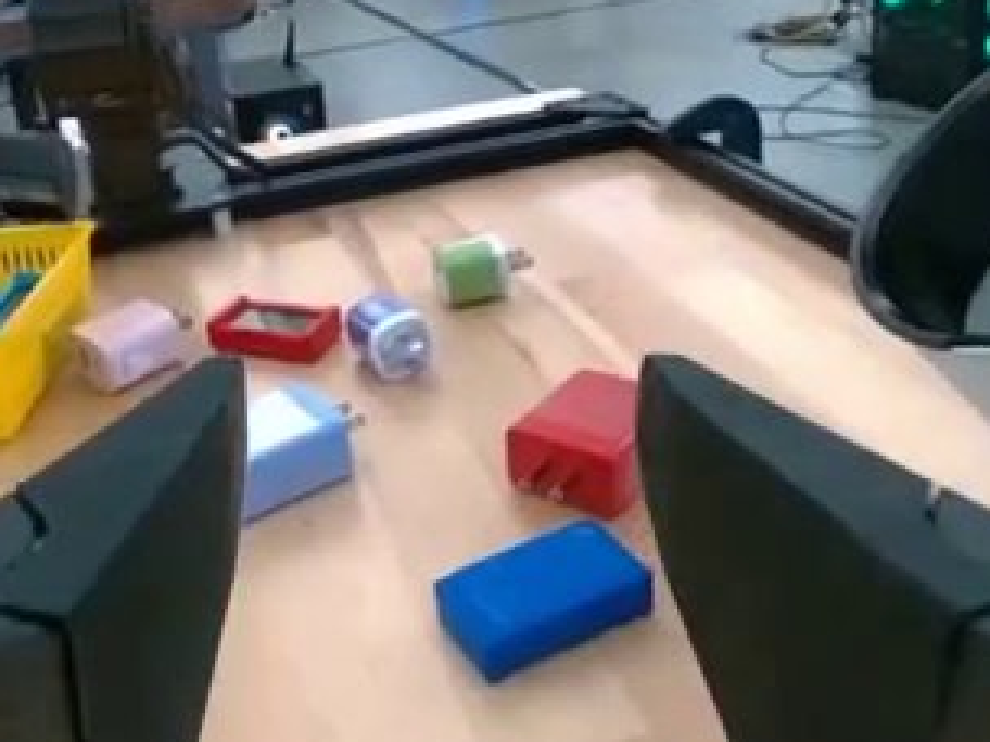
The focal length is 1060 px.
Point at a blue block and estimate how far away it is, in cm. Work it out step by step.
Location: (565, 587)
Endpoints: (452, 637), (630, 556)
Span in the image = √((630 − 452)² + (637 − 556)²) = 196 px
Actual span ≈ 6.3 cm
Distance from the camera = focal length × actual span / span in the image = 1060 × 6.3 / 196 = 34.1 cm
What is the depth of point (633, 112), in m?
0.79
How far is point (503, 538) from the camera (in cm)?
38.2
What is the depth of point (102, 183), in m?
0.71
